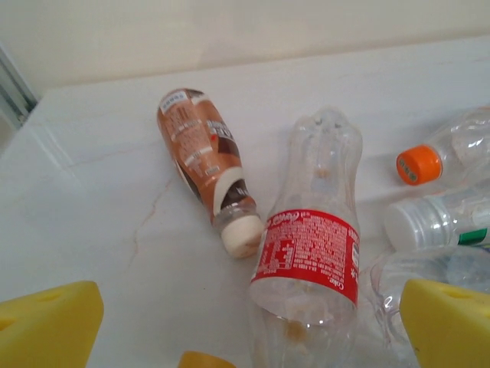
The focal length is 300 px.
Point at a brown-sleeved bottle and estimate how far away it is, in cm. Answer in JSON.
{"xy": [203, 153], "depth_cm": 24.0}
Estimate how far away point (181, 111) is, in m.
0.264
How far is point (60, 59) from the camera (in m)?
0.423
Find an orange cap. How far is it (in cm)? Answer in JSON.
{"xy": [419, 164], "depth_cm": 23.1}
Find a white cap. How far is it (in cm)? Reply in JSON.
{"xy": [406, 225], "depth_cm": 19.3}
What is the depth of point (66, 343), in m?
0.078
